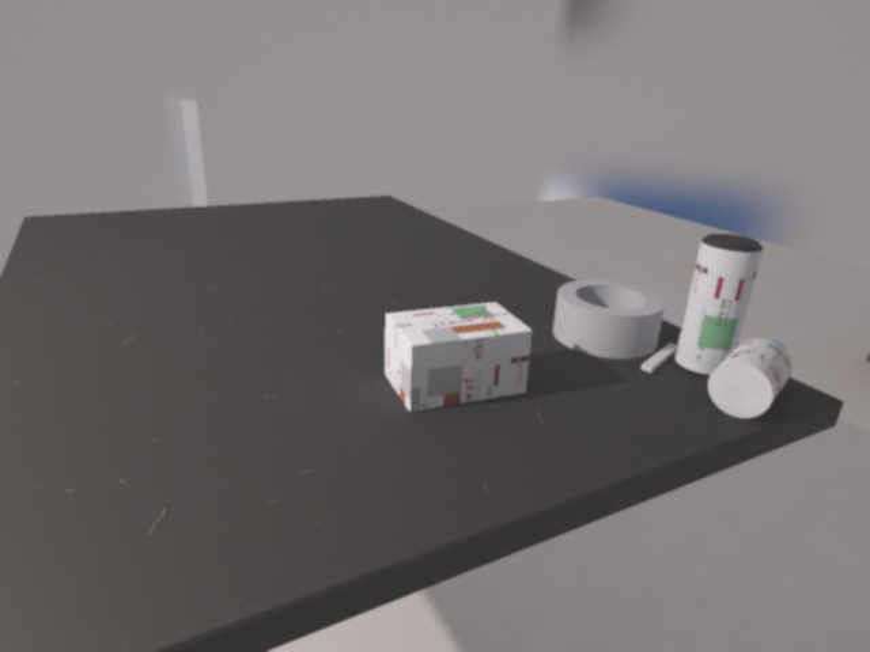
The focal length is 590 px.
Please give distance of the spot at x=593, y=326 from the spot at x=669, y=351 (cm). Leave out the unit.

9

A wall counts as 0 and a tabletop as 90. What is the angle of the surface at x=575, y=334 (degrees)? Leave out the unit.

0

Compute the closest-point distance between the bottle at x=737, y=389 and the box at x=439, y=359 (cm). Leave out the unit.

16

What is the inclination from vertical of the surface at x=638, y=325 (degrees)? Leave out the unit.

0

